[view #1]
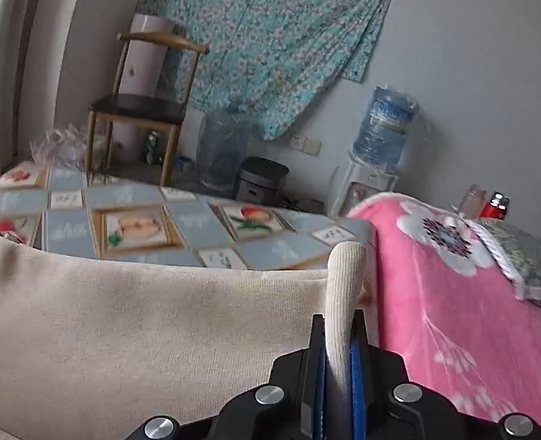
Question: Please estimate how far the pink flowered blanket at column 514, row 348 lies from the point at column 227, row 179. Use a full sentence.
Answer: Going straight from the pink flowered blanket at column 514, row 348 to the point at column 227, row 179 covers 169.5 cm.

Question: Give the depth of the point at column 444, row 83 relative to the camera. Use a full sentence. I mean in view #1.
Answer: The point at column 444, row 83 lies at roughly 178.5 cm from the camera.

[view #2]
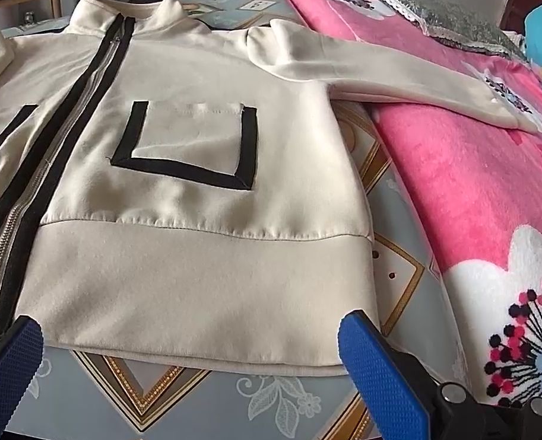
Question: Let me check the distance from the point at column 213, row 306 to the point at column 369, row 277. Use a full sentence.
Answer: The point at column 369, row 277 lies at a distance from the point at column 213, row 306 of about 10.4 cm.

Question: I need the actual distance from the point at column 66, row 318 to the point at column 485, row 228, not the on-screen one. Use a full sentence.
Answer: Taking depth into account, the point at column 66, row 318 and the point at column 485, row 228 are 33.6 cm apart.

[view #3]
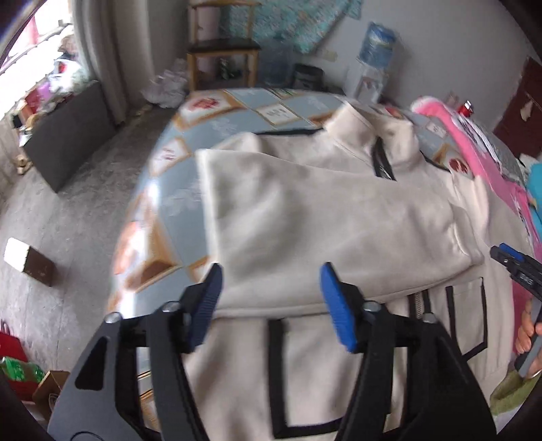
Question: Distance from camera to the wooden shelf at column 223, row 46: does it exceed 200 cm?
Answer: No

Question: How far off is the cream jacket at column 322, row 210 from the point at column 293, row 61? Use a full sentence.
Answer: The actual distance between the point at column 293, row 61 and the cream jacket at column 322, row 210 is close to 178.2 cm.

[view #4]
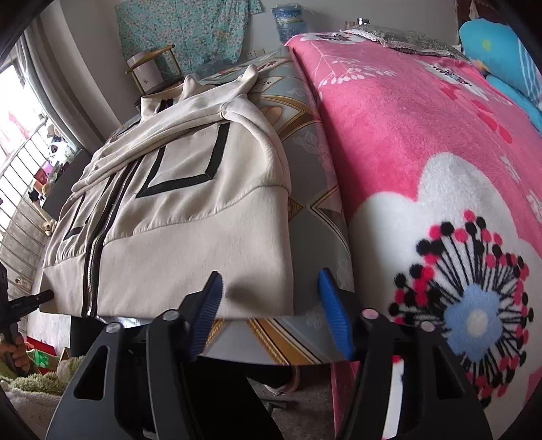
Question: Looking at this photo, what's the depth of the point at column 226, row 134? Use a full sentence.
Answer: From where the picture was taken, the point at column 226, row 134 is about 26.1 cm away.

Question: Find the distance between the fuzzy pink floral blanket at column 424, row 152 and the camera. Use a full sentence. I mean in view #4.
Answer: Seen from the camera, the fuzzy pink floral blanket at column 424, row 152 lies at a depth of 13.5 cm.

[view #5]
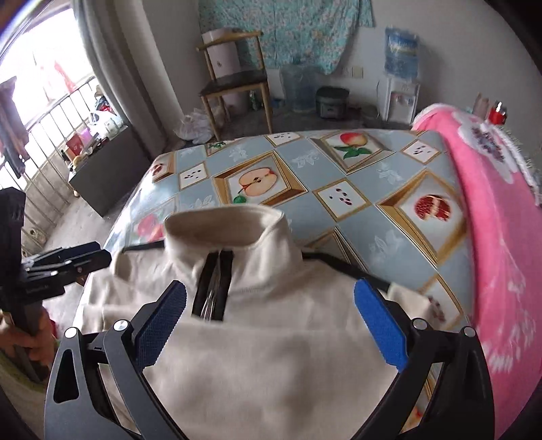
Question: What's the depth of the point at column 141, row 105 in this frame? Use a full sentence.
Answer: Seen from the camera, the point at column 141, row 105 lies at a depth of 115.7 cm.

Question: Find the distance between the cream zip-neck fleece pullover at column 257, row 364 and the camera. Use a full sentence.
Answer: Along the camera's viewing axis, the cream zip-neck fleece pullover at column 257, row 364 is 17.5 cm out.

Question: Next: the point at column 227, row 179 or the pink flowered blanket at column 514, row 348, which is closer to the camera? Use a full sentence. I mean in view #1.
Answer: Between the point at column 227, row 179 and the pink flowered blanket at column 514, row 348, the one more in the foreground is the pink flowered blanket at column 514, row 348.

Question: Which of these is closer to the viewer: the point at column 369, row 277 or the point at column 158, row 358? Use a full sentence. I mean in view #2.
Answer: Comparing the point at column 369, row 277 with the point at column 158, row 358, the nearer to the camera is the point at column 158, row 358.

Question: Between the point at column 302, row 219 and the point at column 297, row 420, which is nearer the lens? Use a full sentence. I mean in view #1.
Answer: For the point at column 297, row 420 versus the point at column 302, row 219, closer to the camera is the point at column 297, row 420.

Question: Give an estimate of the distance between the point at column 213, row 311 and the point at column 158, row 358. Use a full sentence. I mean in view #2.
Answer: From the point at column 213, row 311 to the point at column 158, row 358 it is 4.3 cm.

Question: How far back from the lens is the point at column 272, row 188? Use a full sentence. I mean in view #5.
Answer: The range from the camera to the point at column 272, row 188 is 34.2 cm.

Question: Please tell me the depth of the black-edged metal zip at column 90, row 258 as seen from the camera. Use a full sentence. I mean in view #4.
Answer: Relative to the camera, the black-edged metal zip at column 90, row 258 sits at a depth of 19.3 cm.

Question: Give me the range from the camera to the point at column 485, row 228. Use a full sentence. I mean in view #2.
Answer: The point at column 485, row 228 sits 29.0 cm from the camera.

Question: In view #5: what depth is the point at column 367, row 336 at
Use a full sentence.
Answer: From the look of it, the point at column 367, row 336 is 17.2 cm from the camera.

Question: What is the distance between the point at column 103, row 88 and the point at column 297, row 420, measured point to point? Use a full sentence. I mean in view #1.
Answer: The point at column 103, row 88 and the point at column 297, row 420 are 210.8 cm apart.

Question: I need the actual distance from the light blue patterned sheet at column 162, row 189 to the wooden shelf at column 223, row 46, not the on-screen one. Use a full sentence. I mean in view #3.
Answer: The Euclidean distance from the light blue patterned sheet at column 162, row 189 to the wooden shelf at column 223, row 46 measures 110.5 cm.

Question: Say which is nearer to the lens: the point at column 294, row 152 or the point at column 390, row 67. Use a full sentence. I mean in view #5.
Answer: Of the two, the point at column 294, row 152 and the point at column 390, row 67, the one nearest the camera is the point at column 294, row 152.

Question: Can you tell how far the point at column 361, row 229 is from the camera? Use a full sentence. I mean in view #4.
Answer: The photo places the point at column 361, row 229 at a depth of 15.9 cm.

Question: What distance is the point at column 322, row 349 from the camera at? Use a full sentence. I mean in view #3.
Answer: The point at column 322, row 349 appears at a camera distance of 15.3 cm.

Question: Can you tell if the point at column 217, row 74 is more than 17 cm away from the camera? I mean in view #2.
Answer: Yes

